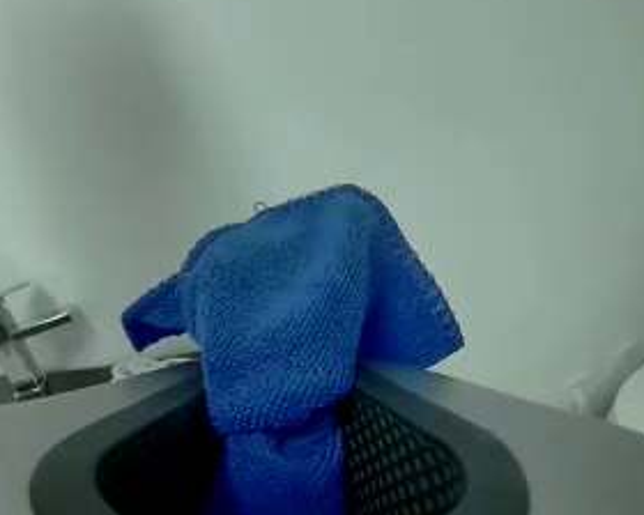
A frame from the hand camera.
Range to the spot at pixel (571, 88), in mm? 603mm
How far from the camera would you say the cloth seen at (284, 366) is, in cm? 9.4cm
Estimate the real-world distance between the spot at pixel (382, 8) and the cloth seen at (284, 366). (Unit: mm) 597mm
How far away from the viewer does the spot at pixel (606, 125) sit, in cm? 65.2cm
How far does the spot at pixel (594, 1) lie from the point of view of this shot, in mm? 571mm
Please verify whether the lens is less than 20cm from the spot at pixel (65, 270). no
